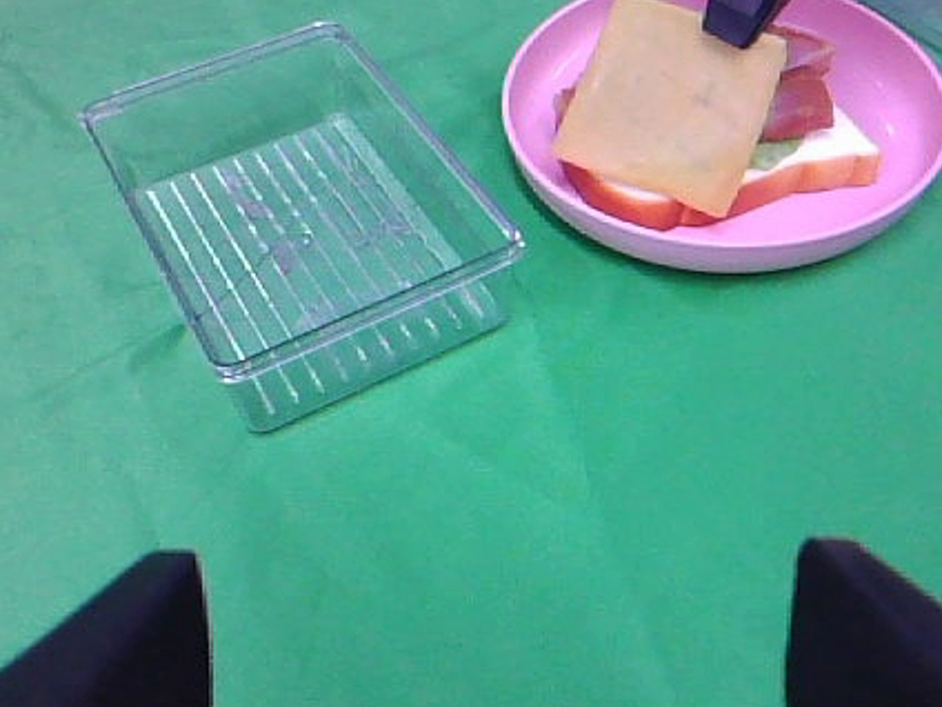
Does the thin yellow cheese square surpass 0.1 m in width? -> no
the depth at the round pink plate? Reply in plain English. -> Seen from the camera, the round pink plate lies at a depth of 0.550 m.
